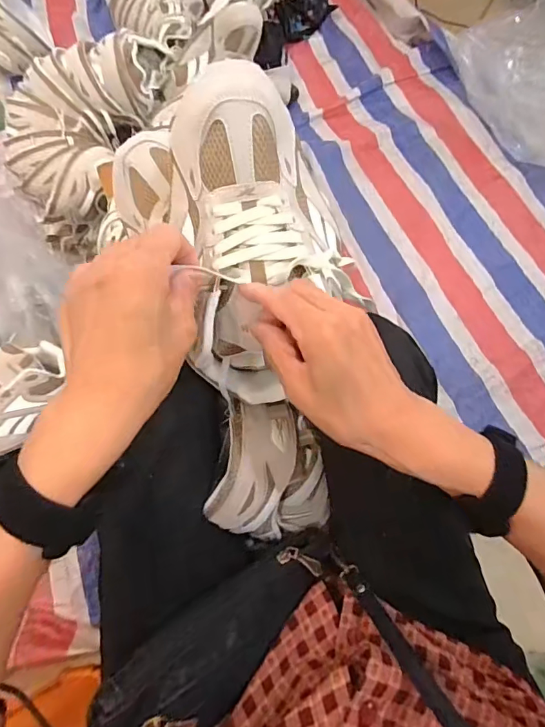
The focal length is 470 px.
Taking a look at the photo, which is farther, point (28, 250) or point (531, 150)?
point (531, 150)

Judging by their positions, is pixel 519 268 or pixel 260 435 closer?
pixel 260 435

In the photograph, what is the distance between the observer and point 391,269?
0.996 m

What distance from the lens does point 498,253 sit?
1016mm

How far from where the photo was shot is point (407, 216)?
1047mm

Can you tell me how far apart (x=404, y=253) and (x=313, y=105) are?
0.467m

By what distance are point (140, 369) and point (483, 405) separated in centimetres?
80.7

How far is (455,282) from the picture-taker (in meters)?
0.996

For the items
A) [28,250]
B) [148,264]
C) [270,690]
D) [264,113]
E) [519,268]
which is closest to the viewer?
[148,264]

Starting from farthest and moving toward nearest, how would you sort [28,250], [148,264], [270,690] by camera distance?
[28,250] → [270,690] → [148,264]

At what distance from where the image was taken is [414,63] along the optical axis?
116.9cm

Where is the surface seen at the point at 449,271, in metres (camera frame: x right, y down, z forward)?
(0.394, -0.209, 1.006)

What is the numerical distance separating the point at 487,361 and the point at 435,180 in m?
0.459

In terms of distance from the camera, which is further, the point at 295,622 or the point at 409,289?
the point at 409,289

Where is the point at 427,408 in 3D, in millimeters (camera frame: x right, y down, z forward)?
(97, 26, 288)

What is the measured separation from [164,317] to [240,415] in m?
0.144

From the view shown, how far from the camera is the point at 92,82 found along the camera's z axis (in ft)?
2.475

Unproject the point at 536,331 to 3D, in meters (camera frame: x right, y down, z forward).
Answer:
(0.549, -0.069, 0.940)

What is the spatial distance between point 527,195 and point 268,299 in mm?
1045

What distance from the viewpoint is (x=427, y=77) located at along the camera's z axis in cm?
115.3

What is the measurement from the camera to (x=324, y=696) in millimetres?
323

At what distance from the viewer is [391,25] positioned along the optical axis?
1.184 metres

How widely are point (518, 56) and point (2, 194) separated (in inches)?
45.52
